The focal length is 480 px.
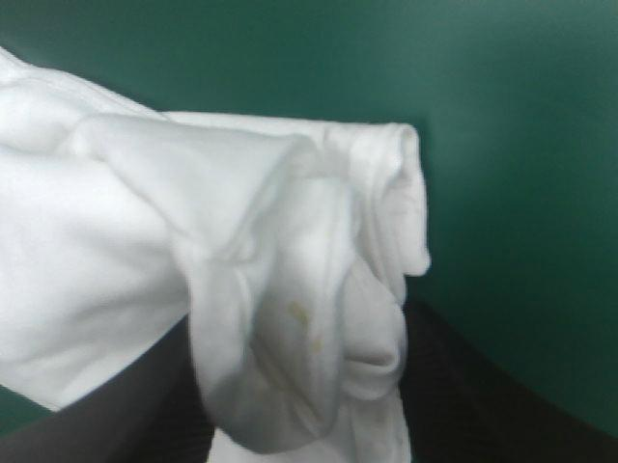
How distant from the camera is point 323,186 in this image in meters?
0.106

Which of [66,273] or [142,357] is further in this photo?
[66,273]

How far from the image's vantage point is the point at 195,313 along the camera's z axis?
0.098 m

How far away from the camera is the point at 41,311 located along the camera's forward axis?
121 mm

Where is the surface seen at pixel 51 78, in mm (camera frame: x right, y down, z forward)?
(-76, -39, 142)

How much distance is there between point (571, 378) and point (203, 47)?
12.1cm

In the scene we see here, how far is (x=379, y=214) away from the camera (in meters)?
0.106

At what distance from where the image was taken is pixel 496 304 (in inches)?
4.42

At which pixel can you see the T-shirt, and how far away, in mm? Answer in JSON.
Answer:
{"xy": [290, 240], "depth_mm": 103}

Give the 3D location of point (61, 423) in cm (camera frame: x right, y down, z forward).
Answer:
(-3.5, 3.0, 6.7)

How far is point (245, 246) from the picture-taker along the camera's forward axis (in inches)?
3.93

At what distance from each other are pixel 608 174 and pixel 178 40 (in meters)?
0.108

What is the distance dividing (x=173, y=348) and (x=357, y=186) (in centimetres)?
5.1

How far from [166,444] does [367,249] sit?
5.6 centimetres

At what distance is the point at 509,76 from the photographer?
0.325 feet

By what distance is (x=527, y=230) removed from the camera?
106 mm
